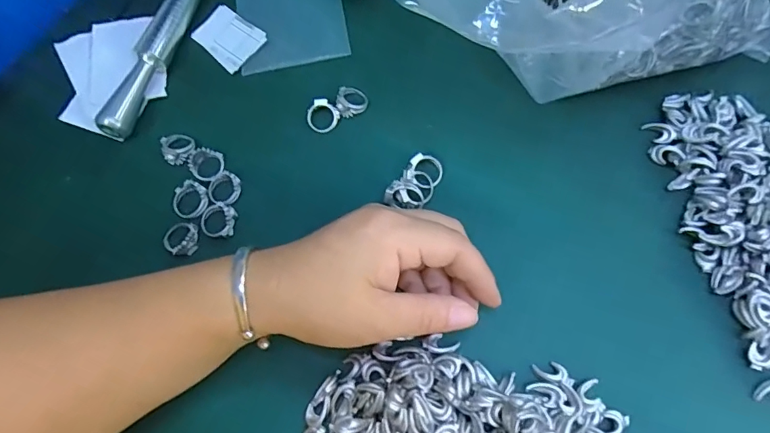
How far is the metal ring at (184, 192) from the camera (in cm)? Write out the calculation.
Edges: (190, 179), (190, 218)
Actual size: about 2.5 cm
Size in pixels = 218 - 179 = 39 px
Focal length: about 470 px
Depth = focal length * actual size / size in pixels = 470 * 2.5 / 39 = 30.1 cm
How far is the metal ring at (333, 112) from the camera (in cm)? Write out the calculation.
Edges: (323, 98), (323, 133)
Actual size: about 2.4 cm
Size in pixels = 133 - 98 = 35 px
Depth = focal length * actual size / size in pixels = 470 * 2.4 / 35 = 32.2 cm
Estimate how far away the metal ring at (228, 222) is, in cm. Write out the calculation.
Edges: (200, 220), (235, 220)
Actual size: about 2.2 cm
Size in pixels = 235 - 200 = 35 px
Depth = focal length * actual size / size in pixels = 470 * 2.2 / 35 = 29.5 cm
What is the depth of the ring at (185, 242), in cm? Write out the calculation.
Edges: (162, 239), (198, 239)
Actual size: about 2.2 cm
Size in pixels = 198 - 162 = 36 px
Depth = focal length * actual size / size in pixels = 470 * 2.2 / 36 = 28.7 cm
